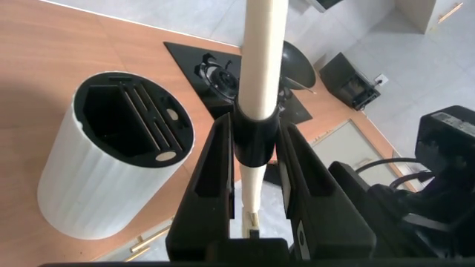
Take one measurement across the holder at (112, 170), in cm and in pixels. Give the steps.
True span ≈ 21.4 cm
Opposite edges: (84, 239), (150, 80)
Span in the image = √((150 - 84)² + (239 - 80)²) = 172 px
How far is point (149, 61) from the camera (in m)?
0.627
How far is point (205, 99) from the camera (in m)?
0.688
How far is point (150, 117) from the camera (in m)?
0.256
